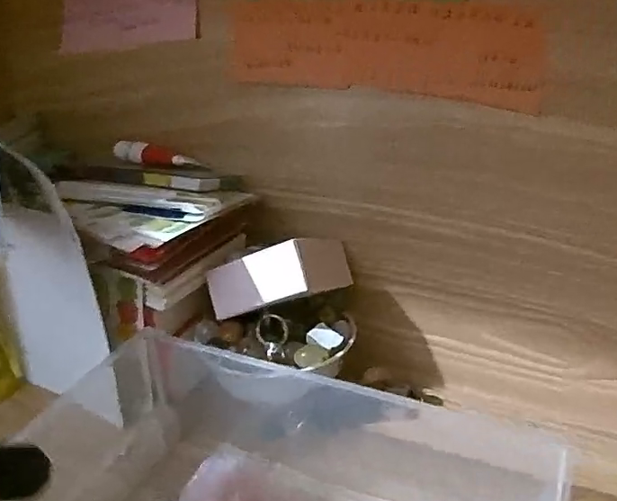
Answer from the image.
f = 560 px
1. What is the distance between the camera and the spot at pixel [219, 334]? No need to be exact. Tell me briefly.
Estimated at 36cm.
2. The spot at pixel [39, 80] and the spot at pixel [523, 334]: which one is nearer to the camera? Answer in a sentence.
Pretty sure it's the spot at pixel [523, 334].
3. Work out how far the spot at pixel [502, 399] is from the camera's viewpoint. No need to be exact. Tell me briefly.
Roughly 38cm.
4. From the camera, how far is the spot at pixel [214, 29]? No need to be exact. Answer in a sentence.
The spot at pixel [214, 29] sits about 38cm away.
